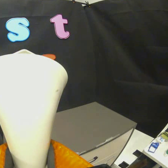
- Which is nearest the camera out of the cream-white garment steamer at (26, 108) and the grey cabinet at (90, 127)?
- The cream-white garment steamer
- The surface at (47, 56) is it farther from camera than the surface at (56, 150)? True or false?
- True
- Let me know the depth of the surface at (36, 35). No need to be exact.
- 91 cm
